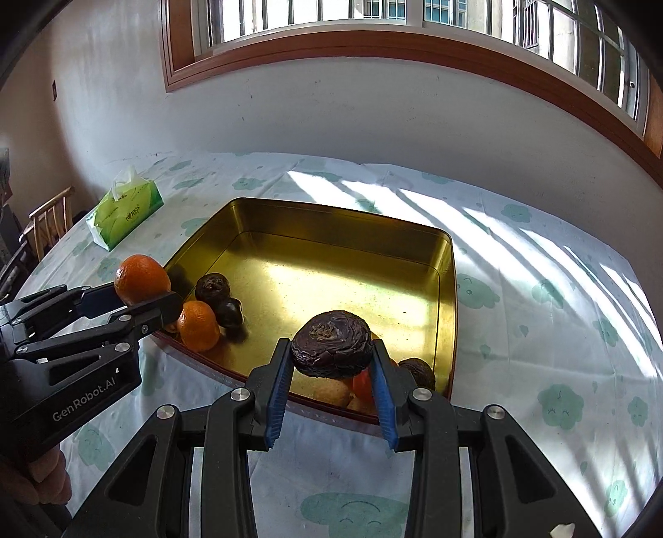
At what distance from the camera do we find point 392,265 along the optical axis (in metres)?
0.255

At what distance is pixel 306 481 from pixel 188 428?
0.353 feet

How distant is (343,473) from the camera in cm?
13.0

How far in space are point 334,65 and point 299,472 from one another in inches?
26.10

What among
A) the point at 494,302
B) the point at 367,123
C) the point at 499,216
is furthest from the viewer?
the point at 367,123

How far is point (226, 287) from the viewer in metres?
0.221

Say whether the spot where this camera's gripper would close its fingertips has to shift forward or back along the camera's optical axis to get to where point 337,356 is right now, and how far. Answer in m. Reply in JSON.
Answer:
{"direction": "back", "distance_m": 0.028}

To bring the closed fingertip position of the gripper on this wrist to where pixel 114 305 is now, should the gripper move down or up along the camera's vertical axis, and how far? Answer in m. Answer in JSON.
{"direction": "up", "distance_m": 0.020}

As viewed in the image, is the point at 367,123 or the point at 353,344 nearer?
the point at 353,344

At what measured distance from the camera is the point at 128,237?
1.020ft

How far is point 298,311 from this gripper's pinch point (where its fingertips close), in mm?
96

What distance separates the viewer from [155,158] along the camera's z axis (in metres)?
0.799

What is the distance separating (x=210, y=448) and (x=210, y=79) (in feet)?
2.752

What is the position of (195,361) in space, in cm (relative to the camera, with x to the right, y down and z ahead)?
(-11.1, 6.7, 18.3)

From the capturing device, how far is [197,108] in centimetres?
59.0

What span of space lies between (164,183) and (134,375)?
52.8 cm

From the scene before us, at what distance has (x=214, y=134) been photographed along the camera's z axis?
25.36 inches

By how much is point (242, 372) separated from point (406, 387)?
0.463 feet

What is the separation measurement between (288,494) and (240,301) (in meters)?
0.170

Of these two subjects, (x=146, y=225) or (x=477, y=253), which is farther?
(x=146, y=225)

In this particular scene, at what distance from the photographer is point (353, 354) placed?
10.2 centimetres

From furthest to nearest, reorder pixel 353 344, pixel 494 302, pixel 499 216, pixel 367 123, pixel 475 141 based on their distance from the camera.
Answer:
pixel 367 123
pixel 475 141
pixel 499 216
pixel 494 302
pixel 353 344

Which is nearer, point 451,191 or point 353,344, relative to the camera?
point 353,344

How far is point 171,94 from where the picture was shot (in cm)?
56.5

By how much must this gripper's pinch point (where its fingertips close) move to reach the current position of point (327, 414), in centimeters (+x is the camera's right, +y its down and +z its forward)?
(-0.3, 5.5, 3.0)

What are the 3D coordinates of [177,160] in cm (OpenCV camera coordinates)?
(-41.6, -32.9, 54.8)

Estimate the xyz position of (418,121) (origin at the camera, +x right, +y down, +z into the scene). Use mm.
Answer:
(188, -342, 444)
